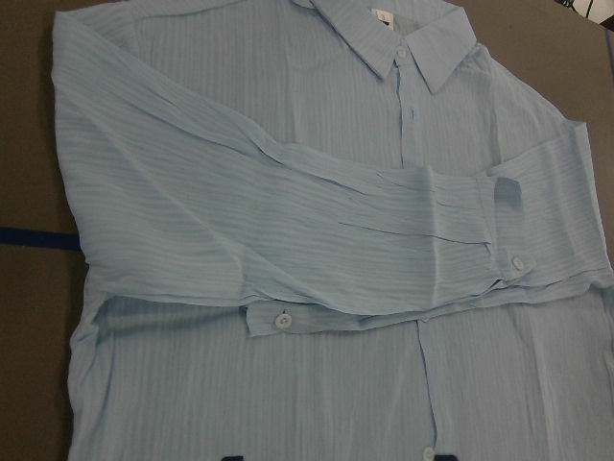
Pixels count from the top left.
### Identify the one closer to the camera: the surface at (195, 51) or the surface at (579, 164).
the surface at (195, 51)

### Let me know the depth of the surface at (507, 283).
437 mm

### between the surface at (587, 315) and the surface at (171, 326) which is further from camera
the surface at (587, 315)

### What's the range from the camera to the surface at (152, 107)?
321 mm

### From where this photo was taken, how far away is the surface at (512, 84)?
522 mm

